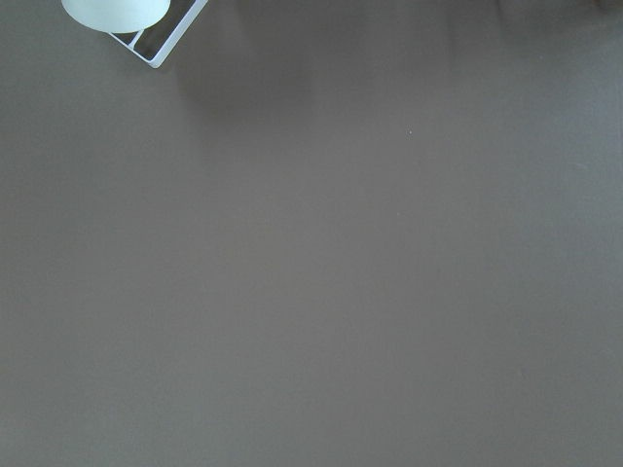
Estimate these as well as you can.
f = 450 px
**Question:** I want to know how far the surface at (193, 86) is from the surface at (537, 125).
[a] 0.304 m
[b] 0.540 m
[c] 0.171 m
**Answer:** a

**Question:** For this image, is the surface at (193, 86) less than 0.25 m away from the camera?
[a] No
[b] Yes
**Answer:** a

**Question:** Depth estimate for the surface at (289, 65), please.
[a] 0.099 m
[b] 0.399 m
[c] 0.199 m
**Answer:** b

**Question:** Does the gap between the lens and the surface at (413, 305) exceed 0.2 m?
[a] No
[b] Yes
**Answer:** b

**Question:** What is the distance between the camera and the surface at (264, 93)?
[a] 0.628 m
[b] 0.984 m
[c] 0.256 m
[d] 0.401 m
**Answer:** d

